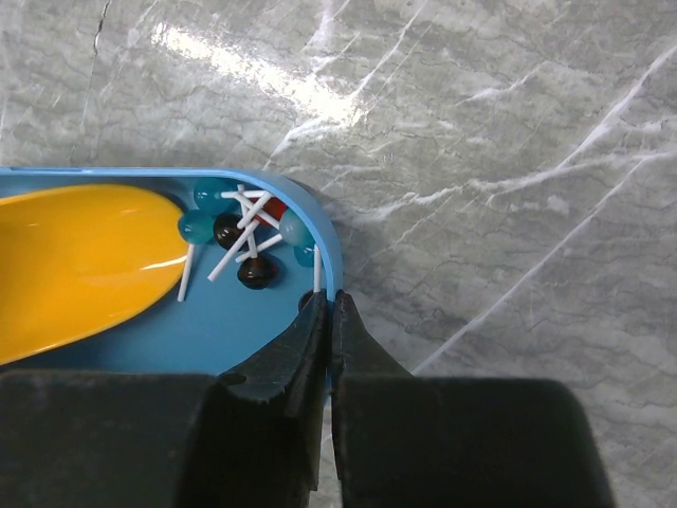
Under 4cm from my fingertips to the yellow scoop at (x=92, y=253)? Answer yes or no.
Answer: No
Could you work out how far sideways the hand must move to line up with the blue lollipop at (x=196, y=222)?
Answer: Left 5.4cm
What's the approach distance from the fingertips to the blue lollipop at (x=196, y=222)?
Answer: 3.3cm
